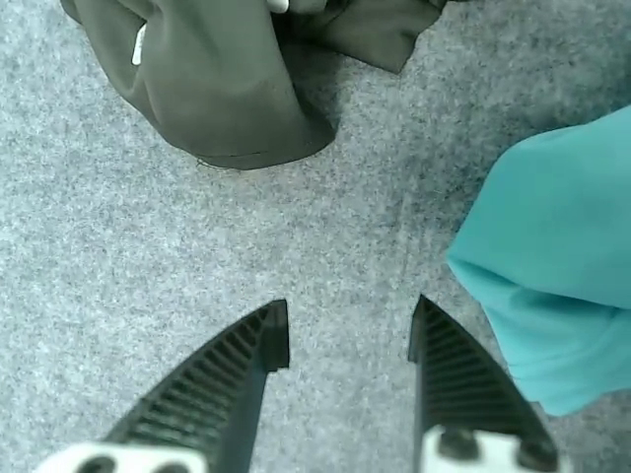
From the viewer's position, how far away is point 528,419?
0.272 ft

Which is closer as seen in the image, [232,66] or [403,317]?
[232,66]

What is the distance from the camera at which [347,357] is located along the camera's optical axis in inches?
8.46

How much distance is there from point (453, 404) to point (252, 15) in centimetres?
13.6

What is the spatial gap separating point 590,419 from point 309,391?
0.418 feet

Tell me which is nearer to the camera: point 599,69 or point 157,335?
point 599,69

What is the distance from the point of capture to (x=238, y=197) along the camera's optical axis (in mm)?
216

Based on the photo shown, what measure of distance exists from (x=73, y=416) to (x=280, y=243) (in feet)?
0.494

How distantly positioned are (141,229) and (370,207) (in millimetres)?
115

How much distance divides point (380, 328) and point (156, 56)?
148mm

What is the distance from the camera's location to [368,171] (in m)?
0.204

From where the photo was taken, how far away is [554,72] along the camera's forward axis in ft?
0.613

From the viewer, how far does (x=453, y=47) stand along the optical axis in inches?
7.57

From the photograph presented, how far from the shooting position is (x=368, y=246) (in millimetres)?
207

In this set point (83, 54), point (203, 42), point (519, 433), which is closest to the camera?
point (519, 433)

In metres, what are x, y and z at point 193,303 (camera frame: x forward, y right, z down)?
(0.224, -0.060, 0.034)

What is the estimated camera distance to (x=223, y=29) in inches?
6.10

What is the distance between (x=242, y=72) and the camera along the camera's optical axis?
0.516 ft

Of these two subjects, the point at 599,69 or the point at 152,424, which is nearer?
the point at 152,424

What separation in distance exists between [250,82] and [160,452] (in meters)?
0.123

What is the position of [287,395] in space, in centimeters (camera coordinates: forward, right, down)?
(22.2, -1.3, 8.0)

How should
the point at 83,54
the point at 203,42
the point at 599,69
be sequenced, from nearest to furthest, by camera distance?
the point at 203,42
the point at 599,69
the point at 83,54

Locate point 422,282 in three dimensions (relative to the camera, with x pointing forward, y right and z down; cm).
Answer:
(20.5, 5.0, 2.1)
